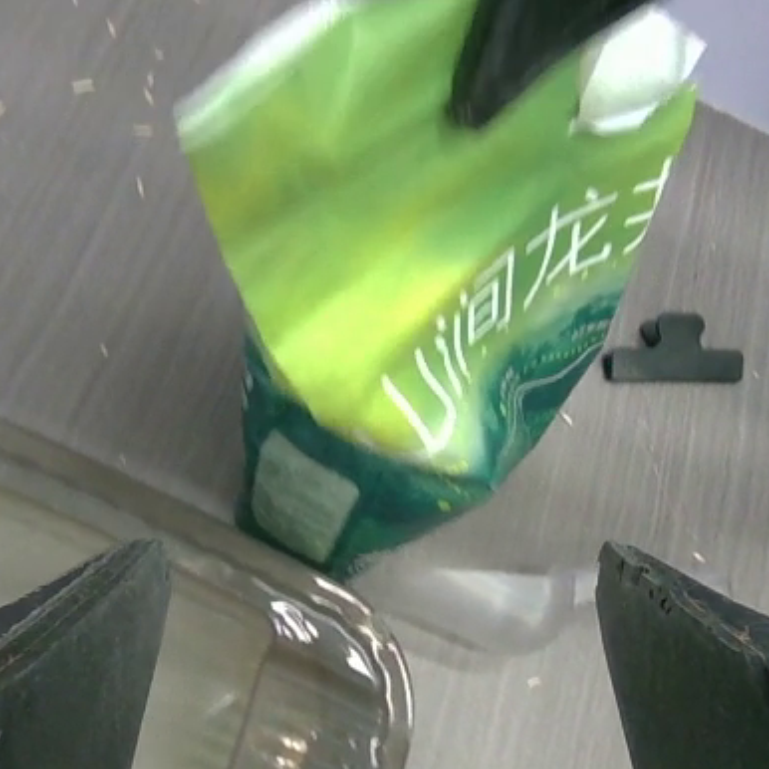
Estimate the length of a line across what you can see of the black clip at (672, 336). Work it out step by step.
Real size ≈ 4.4 cm
Endpoints: (672, 380), (673, 313)
Apparent size = √((673 - 672)² + (380 - 313)²) = 67 px
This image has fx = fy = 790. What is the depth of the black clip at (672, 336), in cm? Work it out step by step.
Depth = focal length × real size / apparent size = 790 × 4.4 / 67 = 51.9 cm
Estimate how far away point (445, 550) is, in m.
0.446
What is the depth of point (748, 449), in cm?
51.8
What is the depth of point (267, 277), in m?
0.195
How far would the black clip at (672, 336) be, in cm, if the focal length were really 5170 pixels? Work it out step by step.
Depth = focal length × real size / apparent size = 5170 × 4.4 / 67 = 339.5 cm
